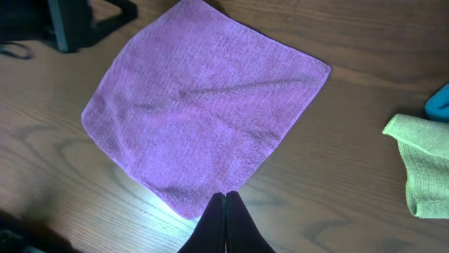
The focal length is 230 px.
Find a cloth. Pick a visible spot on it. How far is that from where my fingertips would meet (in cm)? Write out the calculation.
Where the fingertips would meet: at (221, 209), depth ≈ 9.5 cm
Cloth: at (206, 91), depth ≈ 34.3 cm
Forward = object depth − fingertip depth = 34.3 − 9.5 = 24.8 cm
Right of the fingertips ≈ -2.4 cm
Down from the fingertips ≈ -8.6 cm
Total distance = √(forward² + right² + down²) = √(24.8² + (-2.4)² + (-8.6)²) = 26.4 cm
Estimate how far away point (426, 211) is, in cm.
27.0
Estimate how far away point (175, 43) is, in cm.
35.4
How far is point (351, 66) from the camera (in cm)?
30.1
